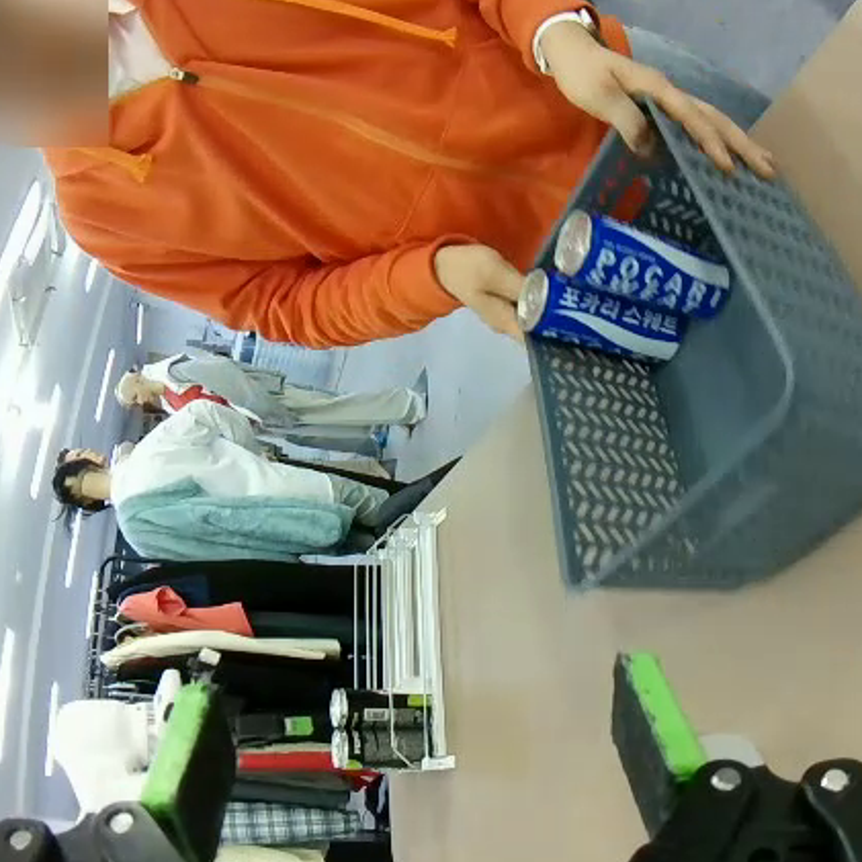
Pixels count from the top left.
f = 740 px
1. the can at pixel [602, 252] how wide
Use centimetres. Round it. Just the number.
5
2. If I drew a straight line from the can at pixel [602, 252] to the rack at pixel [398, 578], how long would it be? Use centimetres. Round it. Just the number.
91
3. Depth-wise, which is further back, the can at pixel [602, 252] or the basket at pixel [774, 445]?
can
